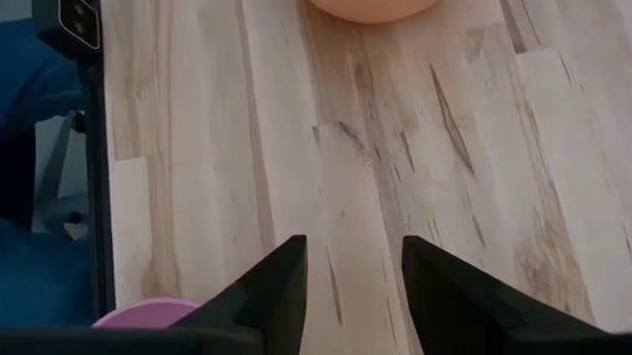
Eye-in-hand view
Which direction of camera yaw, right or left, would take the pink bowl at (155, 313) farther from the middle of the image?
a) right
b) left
a) right
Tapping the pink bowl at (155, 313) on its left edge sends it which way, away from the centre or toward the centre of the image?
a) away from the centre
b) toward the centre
b) toward the centre
